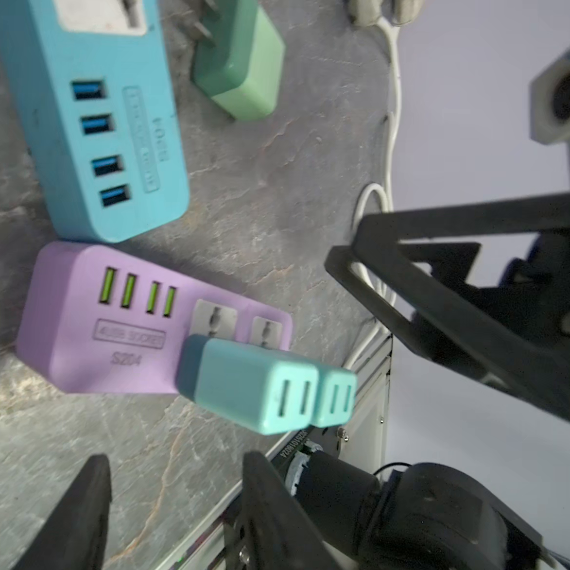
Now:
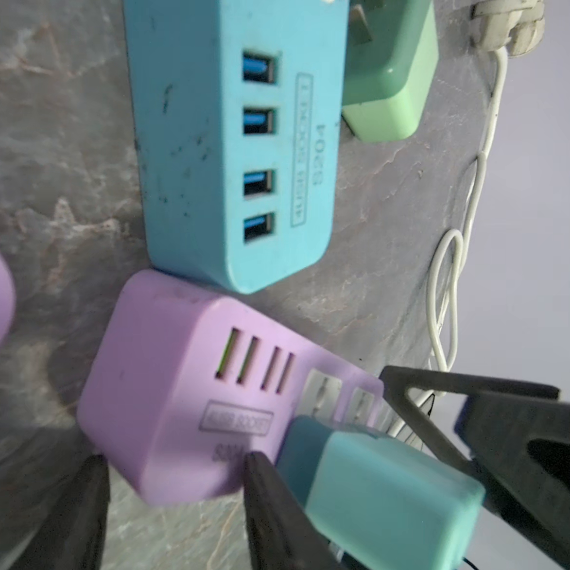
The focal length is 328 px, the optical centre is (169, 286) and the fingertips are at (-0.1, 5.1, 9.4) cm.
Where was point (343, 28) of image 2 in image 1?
[161, 49]
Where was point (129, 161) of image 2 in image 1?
[25, 163]
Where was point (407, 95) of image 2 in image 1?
[254, 82]
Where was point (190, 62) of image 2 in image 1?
[41, 93]
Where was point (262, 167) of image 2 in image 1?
[107, 155]
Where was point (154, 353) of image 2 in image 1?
[53, 291]
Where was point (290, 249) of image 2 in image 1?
[150, 208]
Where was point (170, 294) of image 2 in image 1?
[62, 251]
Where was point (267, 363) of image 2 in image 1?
[148, 293]
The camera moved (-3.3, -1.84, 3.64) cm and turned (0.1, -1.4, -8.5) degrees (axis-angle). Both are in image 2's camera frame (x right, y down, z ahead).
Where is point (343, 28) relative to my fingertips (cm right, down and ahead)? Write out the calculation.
Match in image 1: (161, 49)
Lens distortion: small
Corrected for the turn = (161, 49) rotated by (-0.1, 1.4, 8.5) degrees = (204, 52)
Shift in x = 204 - 343 = -139 px
Pixels from centre = 204 - 169 = 35 px
Depth = (focal length * move right - pixels from centre * move ahead) / shift = (328 * (-3.3) - 35 * 3.64) / (-139) = (-1082.4 - 127.4) / (-139) = -1209.8 / (-139) = 8.7 cm
Right of the camera ~ 4.6 cm
Down from the camera ~ -6.4 cm
Offset = (right, down, depth) - fingertips = (4.6, -6.4, 8.7) - (-0.1, 5.1, 9.4) = (4.7, -11.5, -0.7) cm
Between the fingers? no
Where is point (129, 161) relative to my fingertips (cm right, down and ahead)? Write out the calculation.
Match in image 1: (25, 163)
Lens distortion: small
Corrected for the turn = (25, 163) rotated by (-0.1, 1.4, 8.5) degrees = (54, 146)
Shift in x = 54 - 129 = -75 px
Pixels from centre = 54 - 169 = -115 px
Depth = (focal length * move right - pixels from centre * move ahead) / shift = (328 * (-3.3) - (-115) * 3.64) / (-75) = (-1082.4 - (-418.6)) / (-75) = -663.8 / (-75) = 8.9 cm
Right of the camera ~ -1.1 cm
Down from the camera ~ -3.1 cm
Offset = (right, down, depth) - fingertips = (-1.1, -3.1, 8.9) - (-0.1, 5.1, 9.4) = (-1.0, -8.2, -0.5) cm
Between the fingers? no
